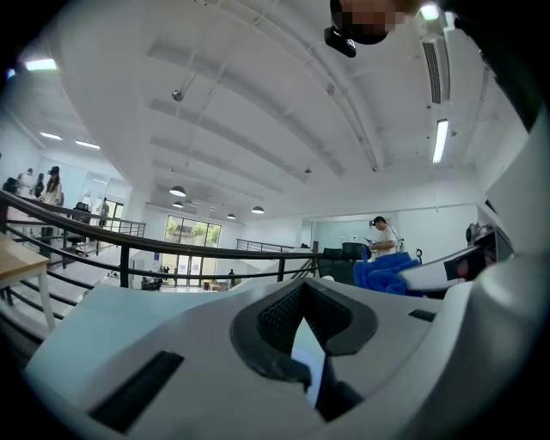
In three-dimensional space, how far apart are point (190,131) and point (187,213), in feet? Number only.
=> 15.2
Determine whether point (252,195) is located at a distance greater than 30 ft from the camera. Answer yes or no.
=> No
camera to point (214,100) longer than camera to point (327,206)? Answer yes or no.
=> No
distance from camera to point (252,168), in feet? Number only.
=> 15.5
